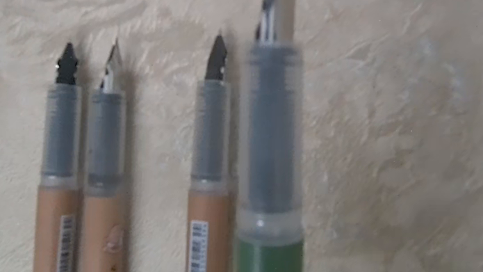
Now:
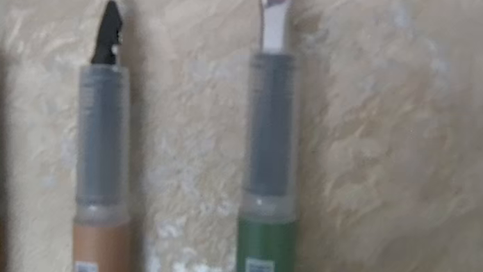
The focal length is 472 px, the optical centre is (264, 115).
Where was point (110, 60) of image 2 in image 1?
[219, 77]
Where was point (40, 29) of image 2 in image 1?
[162, 56]
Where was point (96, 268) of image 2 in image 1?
[207, 225]
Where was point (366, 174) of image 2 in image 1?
[403, 161]
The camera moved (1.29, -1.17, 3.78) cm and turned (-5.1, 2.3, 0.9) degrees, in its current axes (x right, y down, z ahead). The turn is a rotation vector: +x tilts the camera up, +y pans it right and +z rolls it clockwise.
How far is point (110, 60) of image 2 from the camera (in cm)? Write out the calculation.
Match in image 1: (219, 77)
Lens distortion: small
Corrected for the turn = (219, 77) rotated by (5.1, -2.3, -0.9) degrees = (198, 35)
Shift in x = 198 - 110 = 88 px
Pixels from centre = 198 - 264 = -66 px
Depth = (focal length * move right - pixels from centre * move ahead) / shift = (472 * 1.29 - (-66) * 3.78) / 88 = (608.88 - (-249.48)) / 88 = 858.36 / 88 = 9.8 cm
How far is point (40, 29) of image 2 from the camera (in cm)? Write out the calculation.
Match in image 1: (162, 56)
Lens distortion: small, but non-square pixels can throw off triangulation
Depth: about 10.9 cm
